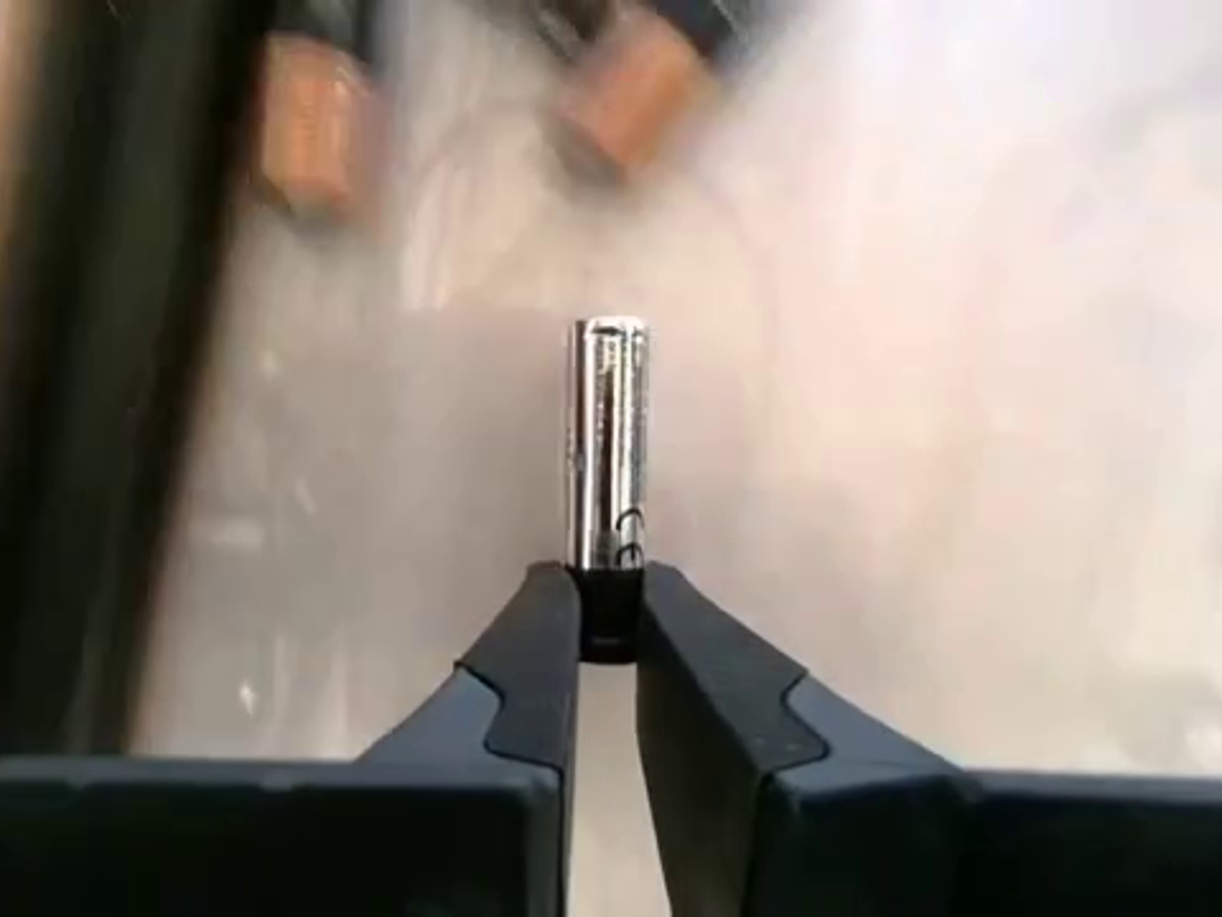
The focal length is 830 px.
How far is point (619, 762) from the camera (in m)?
0.116
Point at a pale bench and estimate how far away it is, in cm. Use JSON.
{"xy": [1004, 459], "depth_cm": 11.6}
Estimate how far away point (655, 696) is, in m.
0.080
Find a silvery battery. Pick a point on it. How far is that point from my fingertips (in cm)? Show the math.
Where the fingertips would meet: at (577, 611), depth: about 11.0 cm
Silvery battery: at (609, 434), depth: about 10.5 cm
Forward = object depth - fingertip depth = 10.5 - 11.0 = -0.5 cm
Right of the fingertips: about 0.4 cm
Down from the fingertips: about -2.3 cm
Total distance = sqrt(forward^2 + right^2 + down^2) = sqrt((-0.5)^2 + 0.4^2 + (-2.3)^2) = 2.4 cm
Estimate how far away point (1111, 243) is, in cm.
11.5
